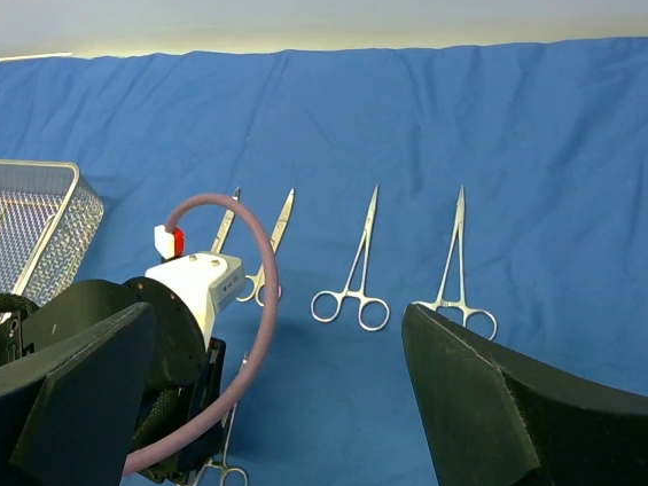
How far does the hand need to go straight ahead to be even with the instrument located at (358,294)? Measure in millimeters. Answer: 157 millimeters
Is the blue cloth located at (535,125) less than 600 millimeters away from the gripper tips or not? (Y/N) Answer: Y
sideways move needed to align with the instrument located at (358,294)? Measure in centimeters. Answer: Right: 7.7 centimeters
